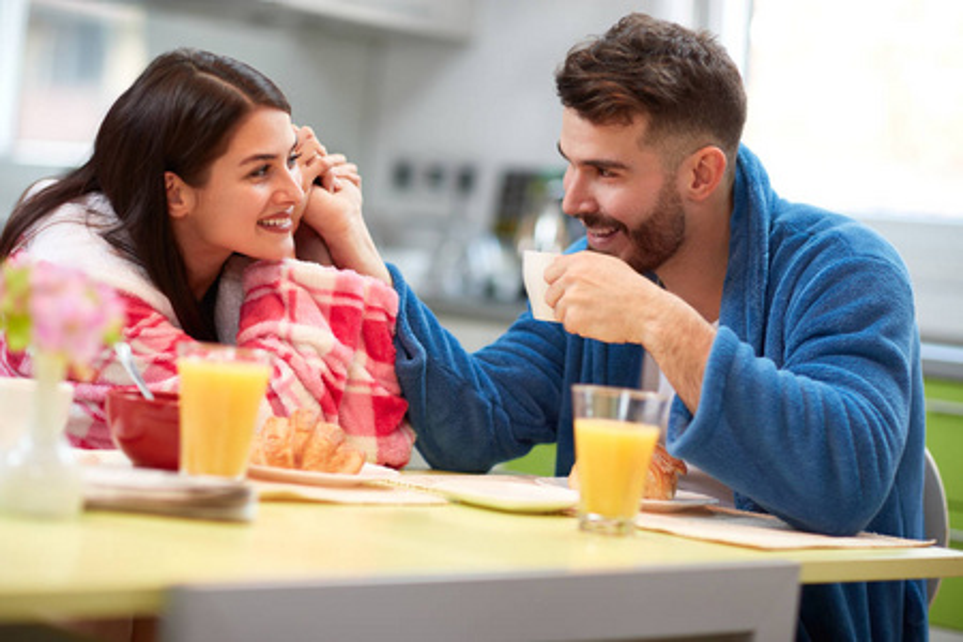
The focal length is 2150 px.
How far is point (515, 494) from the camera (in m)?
1.932
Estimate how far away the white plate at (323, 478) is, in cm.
188.6
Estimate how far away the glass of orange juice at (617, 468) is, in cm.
181.9
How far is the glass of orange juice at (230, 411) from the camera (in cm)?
174.6
